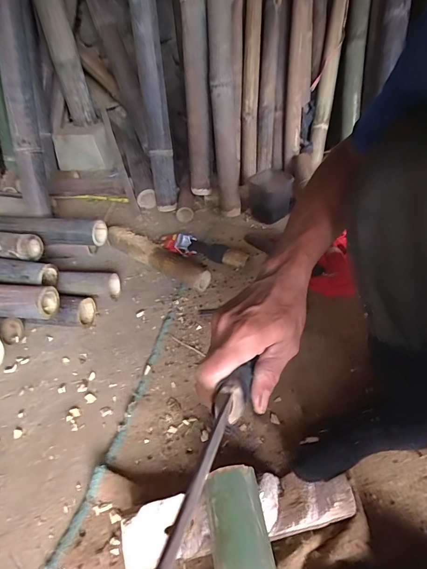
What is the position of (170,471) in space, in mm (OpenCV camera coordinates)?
(-67, 295, 518)

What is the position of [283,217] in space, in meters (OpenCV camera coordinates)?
(0.211, -0.204, 0.995)

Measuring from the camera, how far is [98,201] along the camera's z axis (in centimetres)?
118.5

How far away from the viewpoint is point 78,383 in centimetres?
64.8

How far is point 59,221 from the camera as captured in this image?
0.830 metres

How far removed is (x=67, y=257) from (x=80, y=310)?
0.890ft

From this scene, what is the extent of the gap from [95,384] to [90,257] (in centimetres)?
40.5

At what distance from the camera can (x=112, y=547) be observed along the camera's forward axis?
0.448 metres

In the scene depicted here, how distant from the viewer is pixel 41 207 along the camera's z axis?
0.981 m

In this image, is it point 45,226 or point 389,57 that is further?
point 389,57

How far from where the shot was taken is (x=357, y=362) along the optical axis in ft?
2.026

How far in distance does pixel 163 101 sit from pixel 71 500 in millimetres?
950

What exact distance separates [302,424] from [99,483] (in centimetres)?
33.1

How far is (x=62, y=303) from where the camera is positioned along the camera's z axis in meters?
0.712

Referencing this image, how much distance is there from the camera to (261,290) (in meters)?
0.332

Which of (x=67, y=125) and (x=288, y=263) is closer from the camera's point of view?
(x=288, y=263)

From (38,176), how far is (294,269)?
0.865 meters

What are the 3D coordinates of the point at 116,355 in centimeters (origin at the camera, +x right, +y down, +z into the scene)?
(-20.5, 14.9, 69.5)

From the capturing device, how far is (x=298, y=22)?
99.9 cm

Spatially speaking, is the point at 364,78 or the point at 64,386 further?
the point at 364,78

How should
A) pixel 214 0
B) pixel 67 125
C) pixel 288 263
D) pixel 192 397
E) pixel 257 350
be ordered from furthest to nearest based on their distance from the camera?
pixel 67 125 > pixel 214 0 > pixel 192 397 > pixel 288 263 > pixel 257 350

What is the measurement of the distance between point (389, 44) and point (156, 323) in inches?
41.90

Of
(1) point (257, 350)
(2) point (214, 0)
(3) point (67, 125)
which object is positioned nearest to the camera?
(1) point (257, 350)
